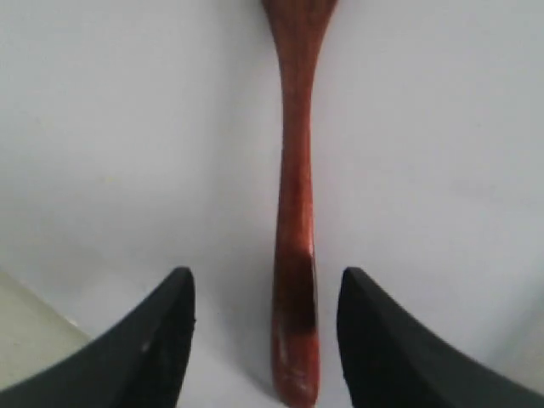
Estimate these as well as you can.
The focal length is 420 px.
**Question:** Let me know the depth of the point at (131, 306). In m, please. Tell me briefly.
**Answer:** Depth: 0.139 m.

**Question:** Has the point at (435, 365) got more than 0.034 m of space between it and the camera?
**Answer:** Yes.

**Question:** Distance of the point at (108, 99) from camera < 0.2 m?
**Answer:** Yes.

**Question:** What's the camera depth reading for the point at (470, 36) in m? Tell me briefly.
**Answer:** About 0.126 m.

